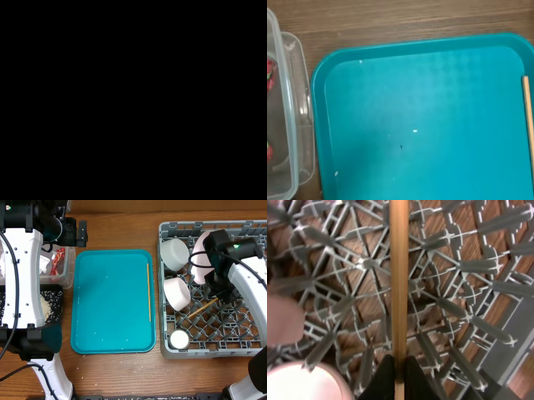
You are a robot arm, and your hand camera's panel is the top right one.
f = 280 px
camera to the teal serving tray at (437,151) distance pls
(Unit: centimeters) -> 37.2 centimeters
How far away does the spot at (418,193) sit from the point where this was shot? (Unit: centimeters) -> 36.5 centimeters
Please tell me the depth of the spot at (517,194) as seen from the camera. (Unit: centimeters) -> 38.8 centimeters
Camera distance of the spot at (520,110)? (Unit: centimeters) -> 39.6 centimeters
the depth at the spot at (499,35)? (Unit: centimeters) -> 38.4 centimeters
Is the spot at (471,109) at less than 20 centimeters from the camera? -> no
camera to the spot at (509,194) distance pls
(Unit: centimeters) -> 38.6 centimeters
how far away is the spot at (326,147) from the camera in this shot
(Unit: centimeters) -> 34.5 centimeters
